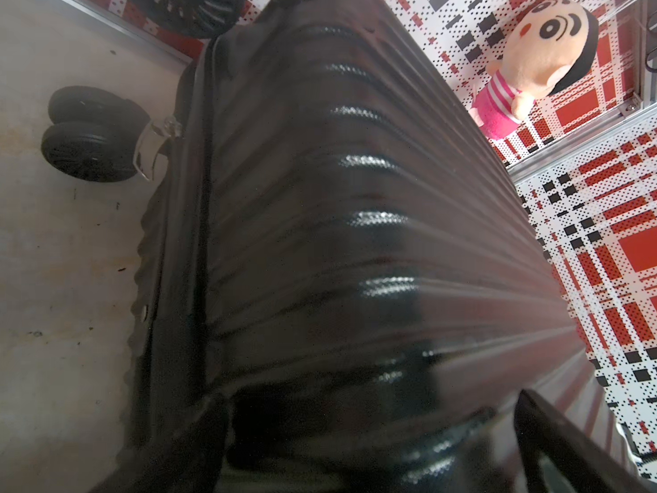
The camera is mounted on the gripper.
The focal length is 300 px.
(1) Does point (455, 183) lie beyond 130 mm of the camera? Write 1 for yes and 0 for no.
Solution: 1
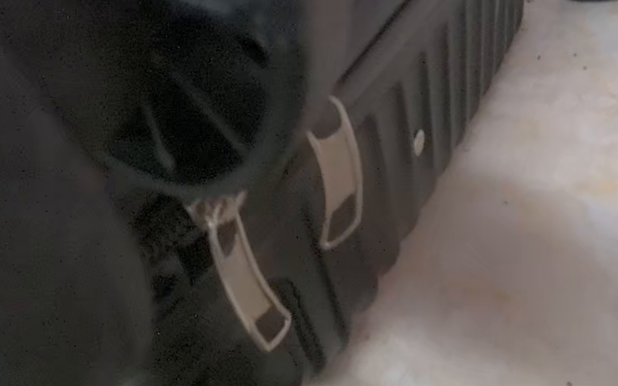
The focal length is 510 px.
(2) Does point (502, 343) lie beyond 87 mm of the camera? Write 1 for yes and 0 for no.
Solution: 1
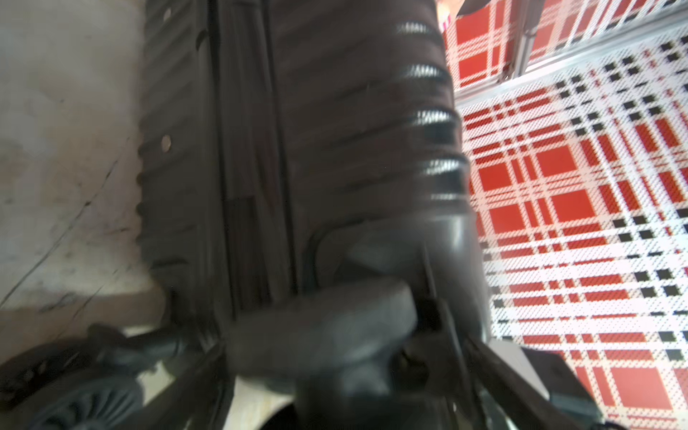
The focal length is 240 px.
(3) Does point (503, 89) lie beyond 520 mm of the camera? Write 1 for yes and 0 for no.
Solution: 1
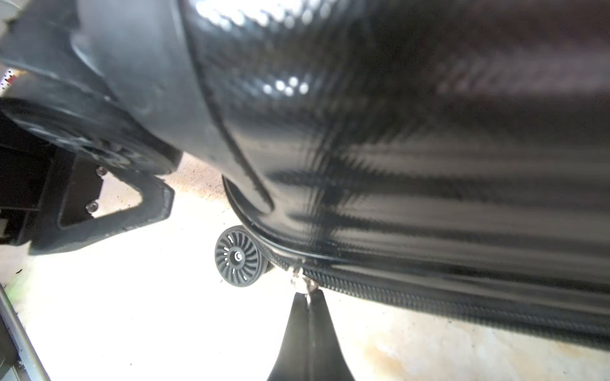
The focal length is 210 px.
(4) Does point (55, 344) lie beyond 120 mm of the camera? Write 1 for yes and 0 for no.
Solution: 1
